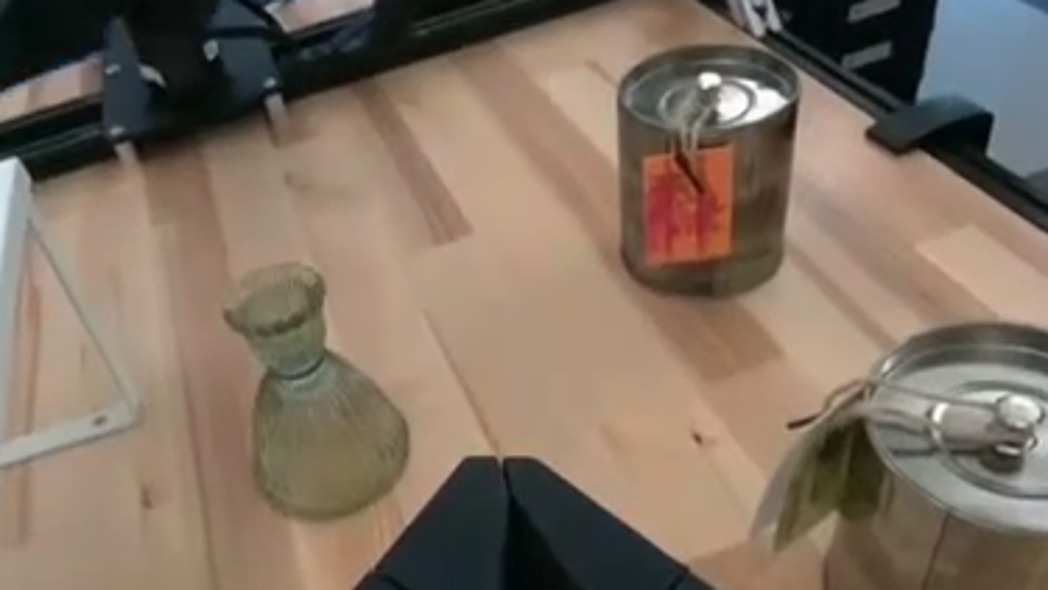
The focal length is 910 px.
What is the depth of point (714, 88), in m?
0.400
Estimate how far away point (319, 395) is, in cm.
37.3
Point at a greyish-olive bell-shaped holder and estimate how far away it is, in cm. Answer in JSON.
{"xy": [314, 395], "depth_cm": 37.2}
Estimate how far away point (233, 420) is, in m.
0.443
